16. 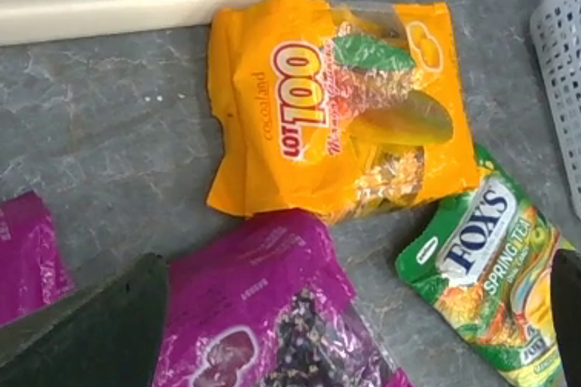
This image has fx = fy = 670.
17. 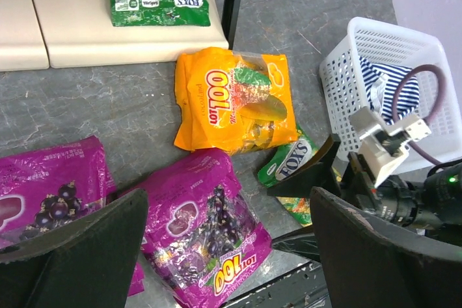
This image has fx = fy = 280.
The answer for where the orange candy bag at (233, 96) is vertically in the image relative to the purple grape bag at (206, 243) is up.
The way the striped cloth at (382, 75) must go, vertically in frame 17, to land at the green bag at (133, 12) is up.
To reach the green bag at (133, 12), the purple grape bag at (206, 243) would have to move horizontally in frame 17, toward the left.
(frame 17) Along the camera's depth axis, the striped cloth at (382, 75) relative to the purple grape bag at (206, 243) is farther.
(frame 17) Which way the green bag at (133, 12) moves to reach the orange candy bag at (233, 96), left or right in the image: right.
